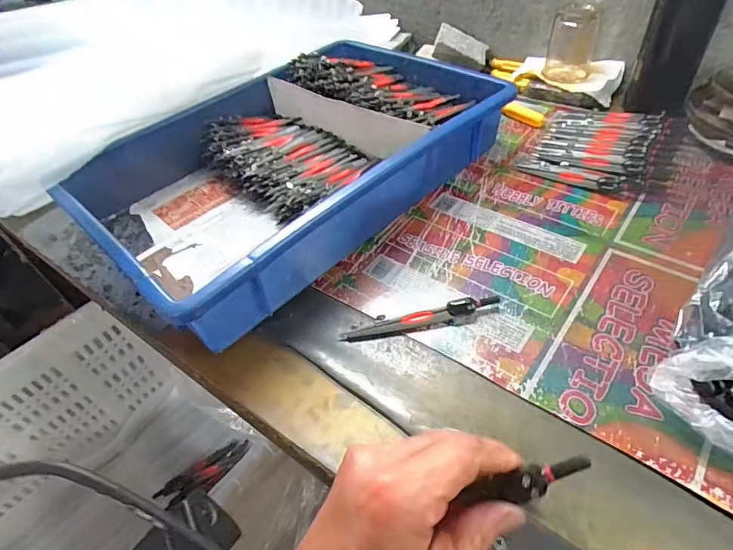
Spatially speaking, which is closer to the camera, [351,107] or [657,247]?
[657,247]

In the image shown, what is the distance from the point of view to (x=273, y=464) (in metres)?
0.422

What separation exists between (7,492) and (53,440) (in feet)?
0.257

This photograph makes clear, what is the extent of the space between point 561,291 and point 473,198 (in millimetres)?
145

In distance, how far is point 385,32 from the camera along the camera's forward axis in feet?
2.284

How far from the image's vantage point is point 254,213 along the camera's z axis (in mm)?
470

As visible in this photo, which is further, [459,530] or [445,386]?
[445,386]

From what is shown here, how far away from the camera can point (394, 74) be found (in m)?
0.551

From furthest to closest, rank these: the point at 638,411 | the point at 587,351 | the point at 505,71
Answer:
the point at 505,71, the point at 587,351, the point at 638,411

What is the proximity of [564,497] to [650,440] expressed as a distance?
0.228 ft

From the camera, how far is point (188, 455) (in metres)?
0.669

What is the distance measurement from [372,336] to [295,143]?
0.853ft

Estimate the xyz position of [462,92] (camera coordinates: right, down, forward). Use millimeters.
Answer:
(112, -214, 511)

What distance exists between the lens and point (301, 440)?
0.297 m

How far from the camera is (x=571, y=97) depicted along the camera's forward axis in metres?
0.573

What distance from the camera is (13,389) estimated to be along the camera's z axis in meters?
0.519

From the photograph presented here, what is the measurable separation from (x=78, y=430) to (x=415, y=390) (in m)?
0.556

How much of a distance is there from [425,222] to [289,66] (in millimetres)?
272

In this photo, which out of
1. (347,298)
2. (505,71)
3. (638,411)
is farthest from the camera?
(505,71)

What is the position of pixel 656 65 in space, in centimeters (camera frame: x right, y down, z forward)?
(33.6, -24.3, 50.6)

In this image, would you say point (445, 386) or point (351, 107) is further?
point (351, 107)

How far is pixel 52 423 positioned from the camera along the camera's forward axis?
586mm

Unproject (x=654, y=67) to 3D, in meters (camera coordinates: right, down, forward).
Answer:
(0.335, -0.242, 0.509)
